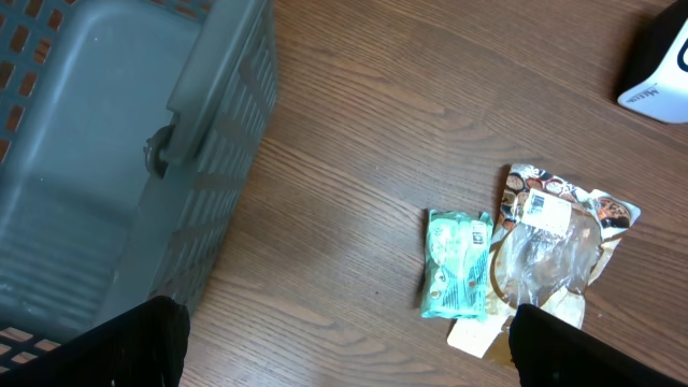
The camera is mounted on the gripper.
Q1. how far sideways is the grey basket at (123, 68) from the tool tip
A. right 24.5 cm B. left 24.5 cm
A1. B

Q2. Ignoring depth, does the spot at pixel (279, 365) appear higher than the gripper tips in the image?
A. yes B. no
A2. B

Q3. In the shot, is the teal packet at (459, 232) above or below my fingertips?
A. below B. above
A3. B

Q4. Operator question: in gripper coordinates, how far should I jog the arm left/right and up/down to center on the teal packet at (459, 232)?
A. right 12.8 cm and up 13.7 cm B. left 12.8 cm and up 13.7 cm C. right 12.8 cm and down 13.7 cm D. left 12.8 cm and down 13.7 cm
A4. C

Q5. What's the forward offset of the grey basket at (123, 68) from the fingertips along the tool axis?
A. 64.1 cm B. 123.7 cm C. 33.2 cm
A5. C

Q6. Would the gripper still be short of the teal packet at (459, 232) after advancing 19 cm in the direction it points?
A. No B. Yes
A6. B

